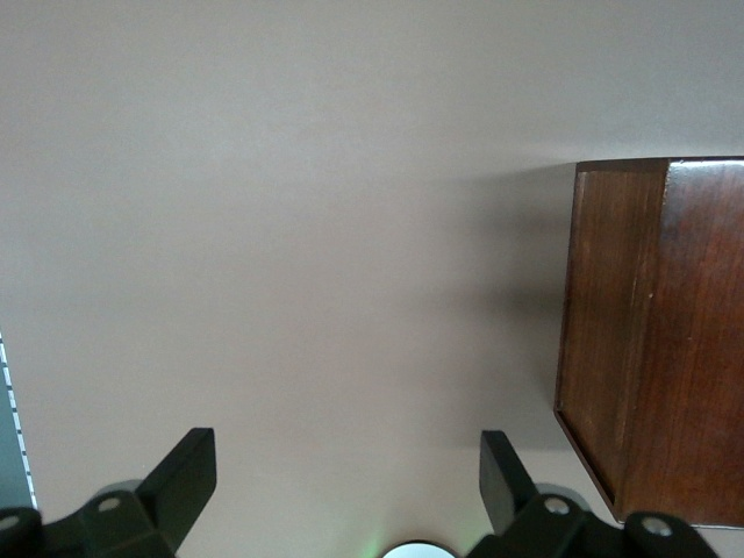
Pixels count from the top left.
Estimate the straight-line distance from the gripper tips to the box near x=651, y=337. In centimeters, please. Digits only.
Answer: 33.7
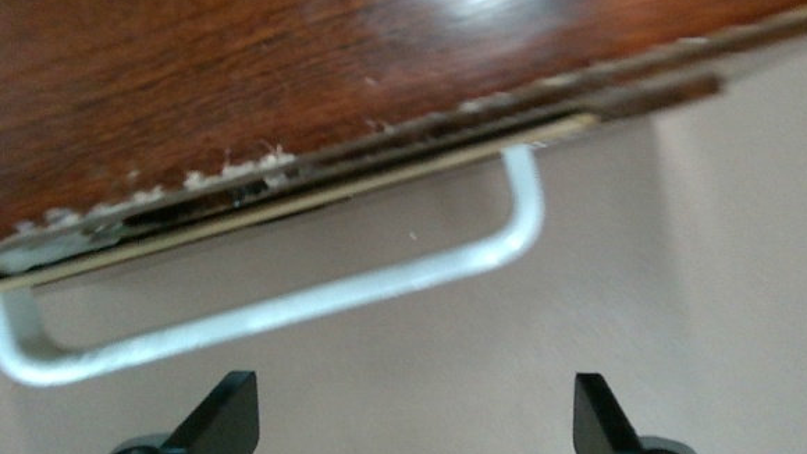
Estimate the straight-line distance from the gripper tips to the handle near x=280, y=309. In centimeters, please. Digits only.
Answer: 5.0
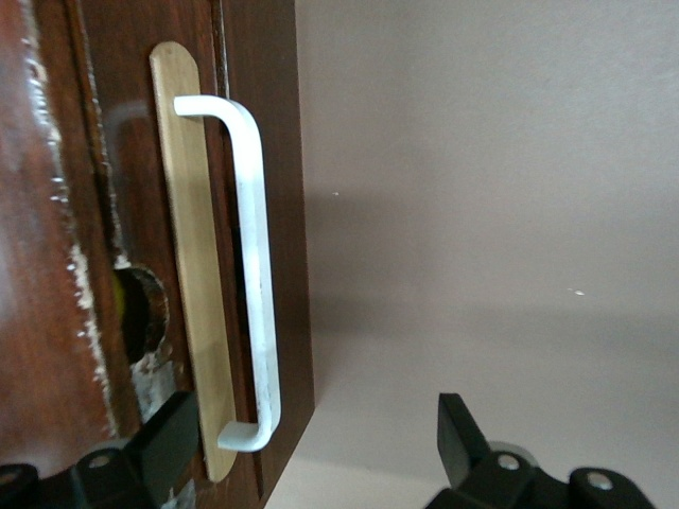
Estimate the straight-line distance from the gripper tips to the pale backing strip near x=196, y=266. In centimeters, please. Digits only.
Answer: 8.3
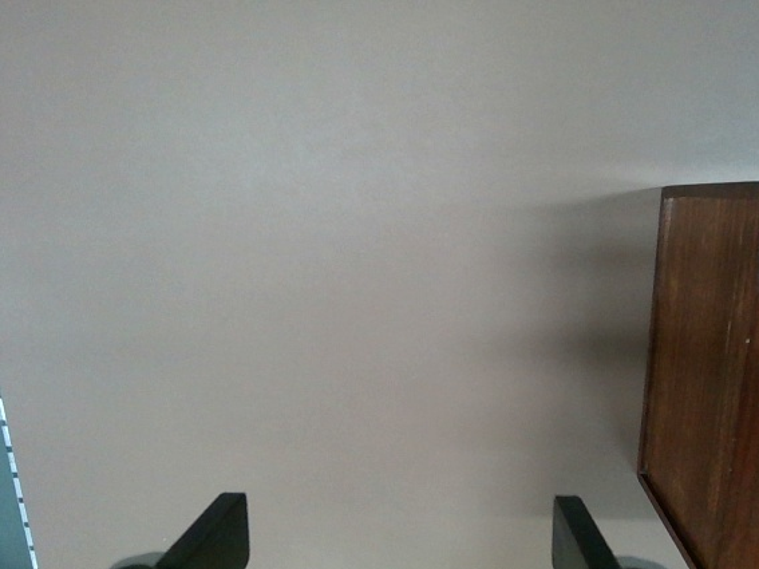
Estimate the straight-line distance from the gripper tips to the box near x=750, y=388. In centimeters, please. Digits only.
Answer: 33.6
